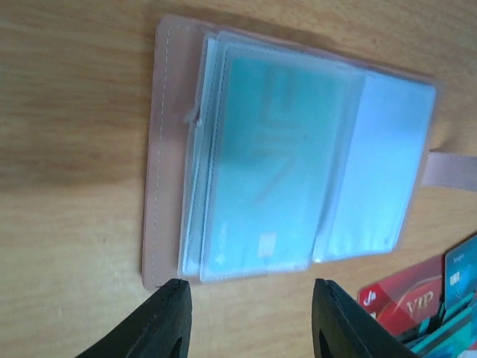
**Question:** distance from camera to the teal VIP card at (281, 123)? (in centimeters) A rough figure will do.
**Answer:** Approx. 13cm

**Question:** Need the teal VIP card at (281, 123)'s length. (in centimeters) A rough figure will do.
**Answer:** Approx. 9cm

